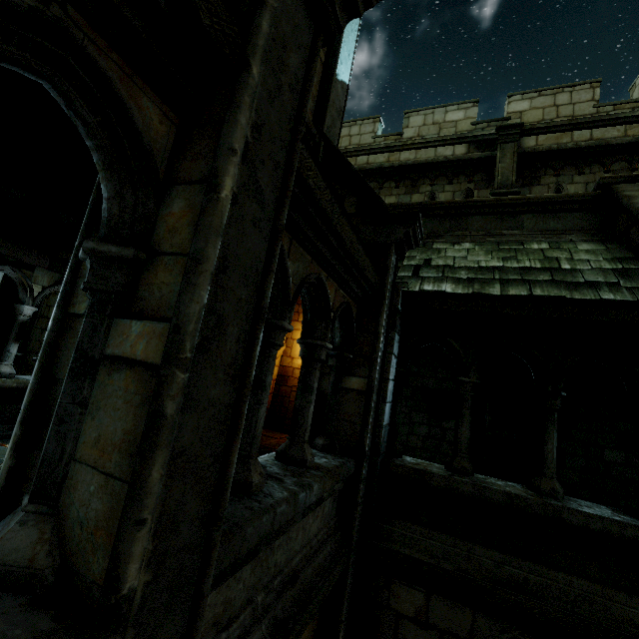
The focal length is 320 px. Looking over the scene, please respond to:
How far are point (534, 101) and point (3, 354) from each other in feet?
45.5

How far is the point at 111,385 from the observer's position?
4.08ft

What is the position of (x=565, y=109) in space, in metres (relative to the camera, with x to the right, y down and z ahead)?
(6.74, -5.76, 8.75)

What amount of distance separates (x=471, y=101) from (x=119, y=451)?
1244 cm

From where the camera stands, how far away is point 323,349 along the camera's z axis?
11.2 ft

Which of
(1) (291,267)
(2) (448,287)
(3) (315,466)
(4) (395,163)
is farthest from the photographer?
(4) (395,163)

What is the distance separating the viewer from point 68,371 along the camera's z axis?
1.28 meters

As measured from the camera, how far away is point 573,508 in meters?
3.47

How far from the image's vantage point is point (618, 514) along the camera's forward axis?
3.54 meters

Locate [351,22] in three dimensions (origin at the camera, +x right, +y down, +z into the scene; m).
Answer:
(0.60, -5.45, 5.86)

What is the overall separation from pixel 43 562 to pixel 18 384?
5980mm

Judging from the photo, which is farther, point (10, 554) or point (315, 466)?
point (315, 466)

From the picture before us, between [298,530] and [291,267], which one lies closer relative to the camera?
[291,267]

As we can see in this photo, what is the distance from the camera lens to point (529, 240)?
5.25 m

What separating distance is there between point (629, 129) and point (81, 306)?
12.1m

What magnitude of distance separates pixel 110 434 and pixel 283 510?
145cm

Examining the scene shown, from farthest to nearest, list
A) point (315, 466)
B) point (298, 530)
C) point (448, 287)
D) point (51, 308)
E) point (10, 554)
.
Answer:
point (51, 308)
point (448, 287)
point (315, 466)
point (298, 530)
point (10, 554)

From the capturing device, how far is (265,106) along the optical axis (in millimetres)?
1479

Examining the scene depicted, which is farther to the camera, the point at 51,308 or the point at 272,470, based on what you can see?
the point at 51,308

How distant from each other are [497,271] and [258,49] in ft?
14.5

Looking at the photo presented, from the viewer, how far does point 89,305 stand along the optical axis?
1.32 metres

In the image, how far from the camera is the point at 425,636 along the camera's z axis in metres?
3.68

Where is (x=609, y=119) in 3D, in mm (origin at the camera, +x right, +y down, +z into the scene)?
(7433, -5130, 8188)
